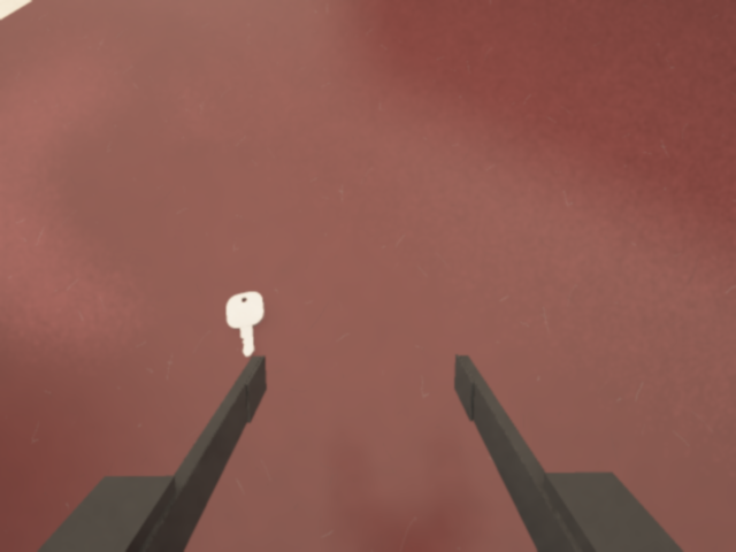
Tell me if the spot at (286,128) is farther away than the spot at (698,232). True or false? true
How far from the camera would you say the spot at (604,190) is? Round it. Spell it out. thirty-one centimetres
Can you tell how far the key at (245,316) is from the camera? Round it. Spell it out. twenty-nine centimetres
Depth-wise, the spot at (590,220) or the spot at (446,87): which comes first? the spot at (590,220)
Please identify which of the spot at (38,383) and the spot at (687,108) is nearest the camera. the spot at (38,383)
